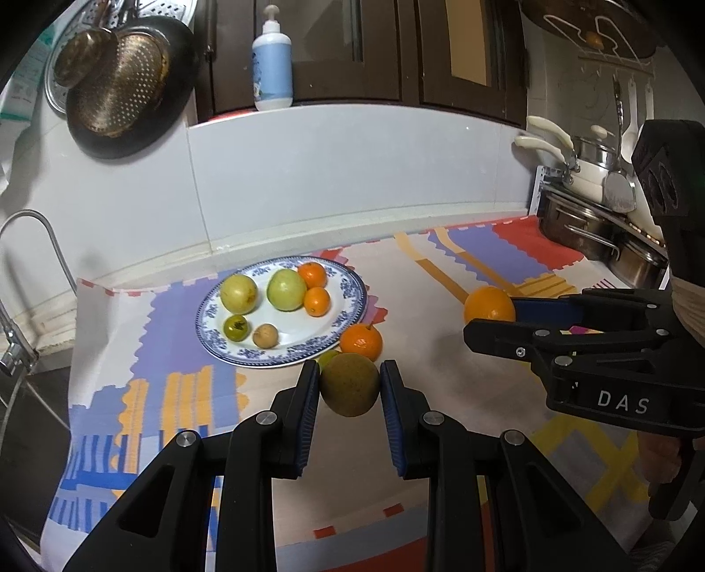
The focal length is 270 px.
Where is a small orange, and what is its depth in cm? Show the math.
Pixel: (361, 338)
Opposite edges: (341, 334), (382, 346)
Apparent size = sqrt((382 - 341)**2 + (346 - 334)**2) = 43 px
Actual size ~ 3.9 cm
Depth = focal length * actual size / apparent size = 270 * 3.9 / 43 = 24.5 cm
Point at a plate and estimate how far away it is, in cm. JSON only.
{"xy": [307, 336], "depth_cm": 28.7}
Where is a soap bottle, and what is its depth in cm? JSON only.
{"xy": [272, 84], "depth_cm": 28.5}
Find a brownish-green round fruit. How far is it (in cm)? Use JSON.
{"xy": [348, 378], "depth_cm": 10.8}
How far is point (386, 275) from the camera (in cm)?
38.9
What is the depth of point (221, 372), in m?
0.251
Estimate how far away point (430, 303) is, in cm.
33.4
